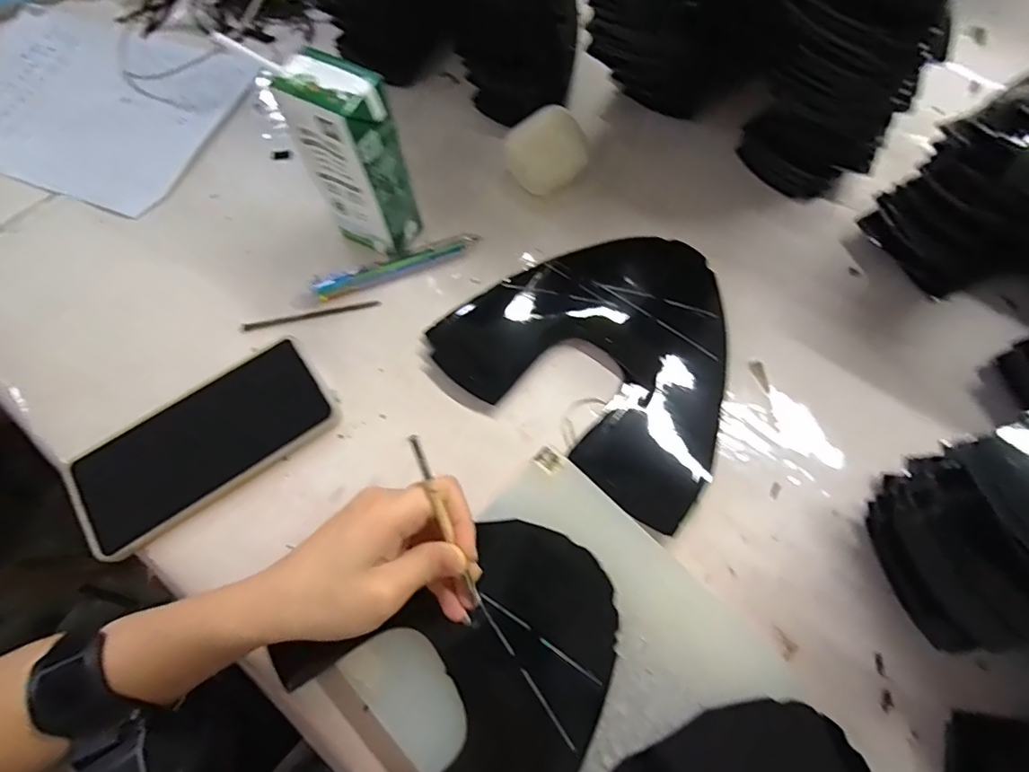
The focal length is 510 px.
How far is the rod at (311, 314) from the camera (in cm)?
38.0
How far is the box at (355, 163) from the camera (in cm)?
34.0
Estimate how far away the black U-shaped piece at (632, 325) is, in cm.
35.7
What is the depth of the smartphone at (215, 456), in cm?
33.7
